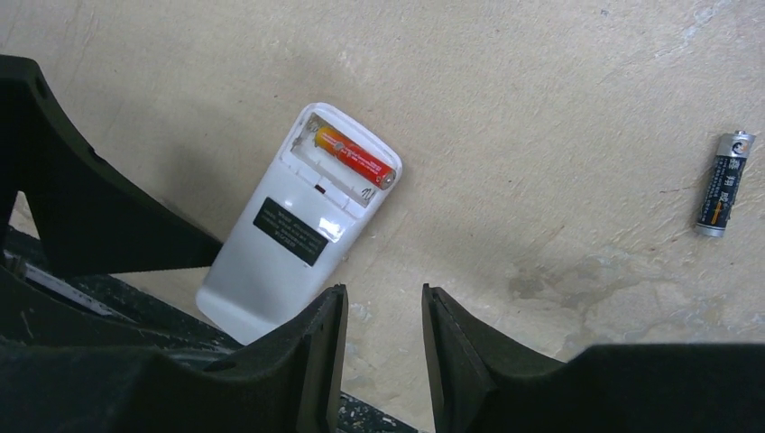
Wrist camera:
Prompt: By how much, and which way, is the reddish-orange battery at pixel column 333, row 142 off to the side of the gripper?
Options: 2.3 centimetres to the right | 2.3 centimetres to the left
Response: 2.3 centimetres to the left

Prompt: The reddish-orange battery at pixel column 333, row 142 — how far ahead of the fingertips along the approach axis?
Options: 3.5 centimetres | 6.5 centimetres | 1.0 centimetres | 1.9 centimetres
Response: 6.5 centimetres

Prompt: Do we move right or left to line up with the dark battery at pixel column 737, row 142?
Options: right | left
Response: right

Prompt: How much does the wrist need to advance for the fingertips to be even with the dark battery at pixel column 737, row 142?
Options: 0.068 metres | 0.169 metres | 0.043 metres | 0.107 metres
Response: 0.043 metres

